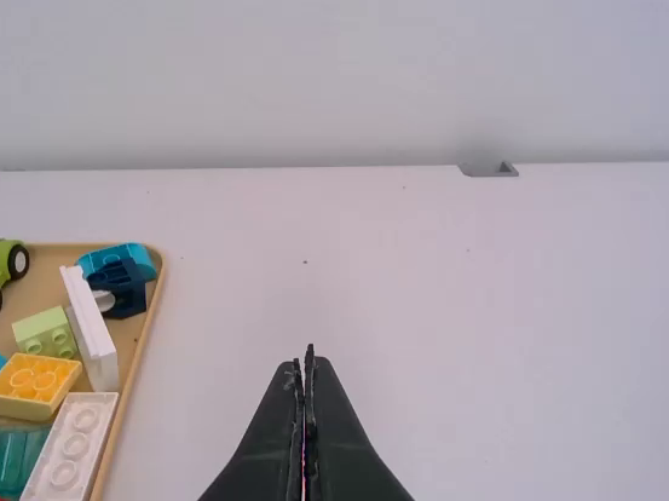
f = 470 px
Are both of these false from the camera's view: 'the yellow-orange block at (30, 386) is left of the gripper' and 'the gripper is right of the yellow-orange block at (30, 386)'?
A: no
B: yes
A
To get the white block at (62, 476) out of the picture by the shortest sideways route, do I slide it left or right?
A: right
B: left
B
Suppose the yellow-orange block at (30, 386) gets nudged to the right in the picture; would it end up more centred?
A: no
B: yes
B
